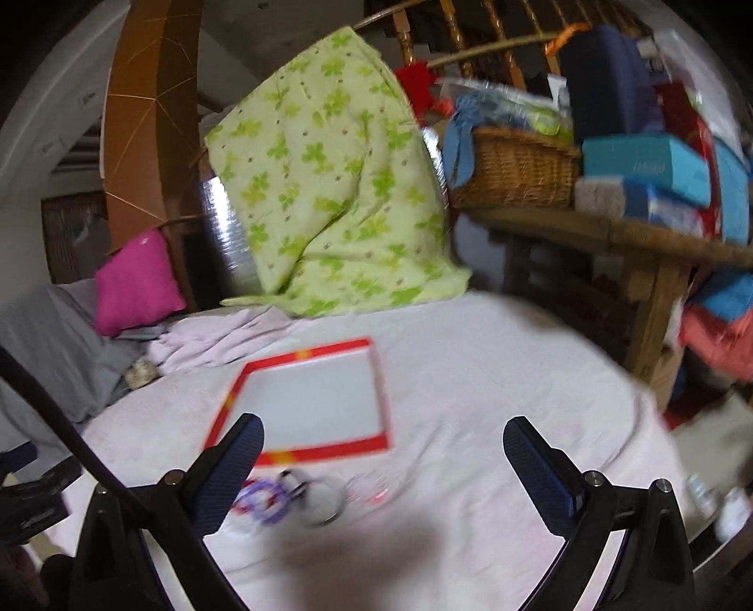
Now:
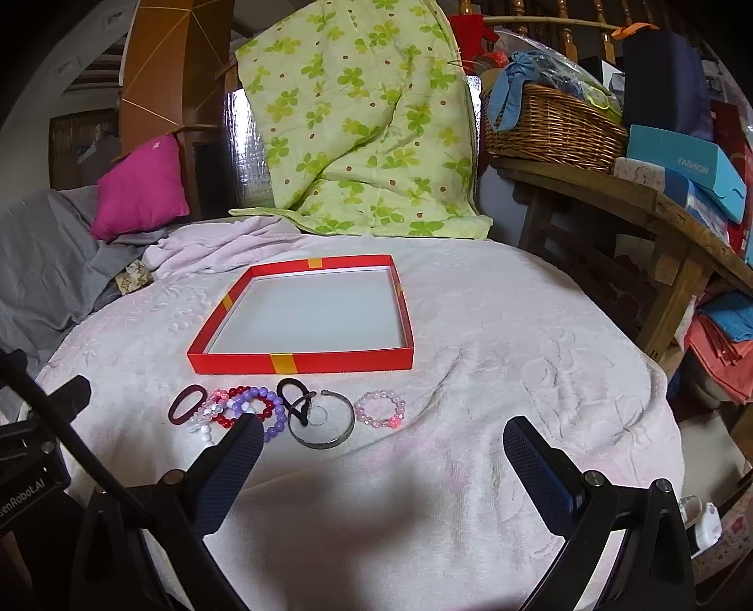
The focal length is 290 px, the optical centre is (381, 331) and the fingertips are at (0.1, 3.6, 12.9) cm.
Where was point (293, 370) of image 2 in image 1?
[291, 460]
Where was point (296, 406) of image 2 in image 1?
[295, 493]
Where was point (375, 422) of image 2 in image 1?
[361, 501]
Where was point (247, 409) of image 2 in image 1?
[255, 500]
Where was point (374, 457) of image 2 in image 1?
[366, 525]
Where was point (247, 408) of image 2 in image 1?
[255, 499]
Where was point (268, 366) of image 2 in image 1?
[269, 460]
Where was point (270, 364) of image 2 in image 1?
[270, 459]
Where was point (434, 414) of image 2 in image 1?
[412, 488]
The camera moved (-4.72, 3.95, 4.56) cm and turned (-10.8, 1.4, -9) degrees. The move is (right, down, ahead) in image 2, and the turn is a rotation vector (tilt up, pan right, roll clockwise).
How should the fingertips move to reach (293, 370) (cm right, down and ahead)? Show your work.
In image 1: (291, 460)
Lens distortion: too large to triangulate
Estimated depth: about 29.9 cm
Right of the camera: about -9.5 cm
Down from the camera: about 4.2 cm
From the fingertips = (right, down, depth) - fingertips = (-9.5, 4.2, 29.9) - (0.1, 3.6, 12.9) = (-9.6, 0.6, 17.0) cm
If I closed now, would that point be between the fingertips? no
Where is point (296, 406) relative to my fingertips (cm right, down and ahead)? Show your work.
In image 1: (295, 493)
Lens distortion: too large to triangulate
Estimated depth: about 26.7 cm
Right of the camera: about -8.3 cm
Down from the camera: about 7.4 cm
From the fingertips = (right, down, depth) - fingertips = (-8.3, 7.4, 26.7) - (0.1, 3.6, 12.9) = (-8.4, 3.8, 13.8) cm
If I closed now, would that point be between the fingertips? no
